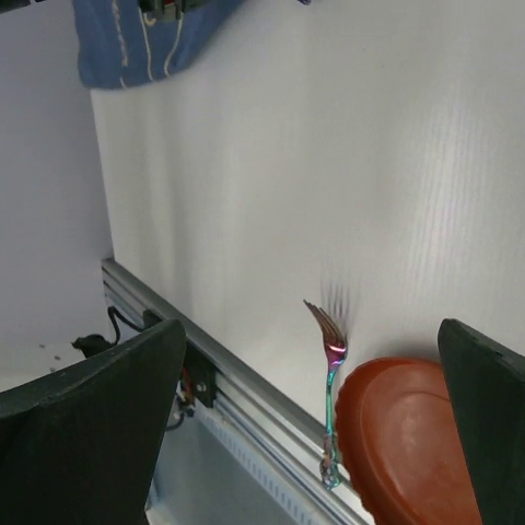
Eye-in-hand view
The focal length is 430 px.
As pictured, is the fork at <335, 338> to the left or the right of the gripper fingers?
Answer: right
Which lateral direction should the red plate at <400, 447> be displaced in so that it is horizontally centred in the frame, the camera remaining stationary?
Answer: left
Hey, in this wrist-cam shot, is the fork at <335, 338> down or up from the red plate at <400, 447>?
Answer: up
Would advancing the gripper 4.2 cm along its pointing direction carry the fingertips beyond the point level with the red plate at <400, 447>?
Answer: yes
Does forward motion of 4 cm put the gripper's fingertips on the near side of the point level with the fork at <335, 338>?
Answer: yes
